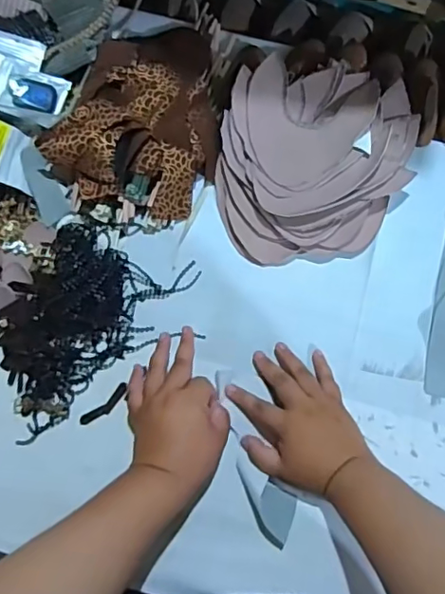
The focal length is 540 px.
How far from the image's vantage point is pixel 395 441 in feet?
1.967

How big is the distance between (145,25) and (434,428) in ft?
2.174

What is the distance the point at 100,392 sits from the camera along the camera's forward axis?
623mm

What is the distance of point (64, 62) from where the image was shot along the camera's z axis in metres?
0.673

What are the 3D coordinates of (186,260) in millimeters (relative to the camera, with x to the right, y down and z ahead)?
(-44, -46, 665)

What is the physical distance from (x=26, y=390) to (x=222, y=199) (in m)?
0.313

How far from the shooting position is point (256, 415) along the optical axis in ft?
1.910

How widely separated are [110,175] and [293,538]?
44.8 centimetres

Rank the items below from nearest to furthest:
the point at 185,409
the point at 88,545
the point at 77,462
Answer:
the point at 88,545 < the point at 185,409 < the point at 77,462

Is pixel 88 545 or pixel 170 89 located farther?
pixel 170 89

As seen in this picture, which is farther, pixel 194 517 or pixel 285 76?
pixel 285 76

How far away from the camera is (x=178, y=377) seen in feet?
1.892

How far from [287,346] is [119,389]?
195 mm

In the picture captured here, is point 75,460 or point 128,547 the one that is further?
point 75,460

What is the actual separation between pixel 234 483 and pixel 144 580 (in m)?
0.122

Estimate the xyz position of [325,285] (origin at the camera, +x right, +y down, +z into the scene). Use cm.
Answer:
(12.7, -1.5, 65.0)

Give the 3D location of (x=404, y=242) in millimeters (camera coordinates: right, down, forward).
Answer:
(229, -69, 656)

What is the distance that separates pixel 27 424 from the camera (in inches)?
24.13

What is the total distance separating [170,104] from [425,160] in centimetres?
34.4

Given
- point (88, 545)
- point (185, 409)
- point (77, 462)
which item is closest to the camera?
point (88, 545)

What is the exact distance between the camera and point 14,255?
647mm

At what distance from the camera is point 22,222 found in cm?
66.6

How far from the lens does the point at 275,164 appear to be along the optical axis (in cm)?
64.2
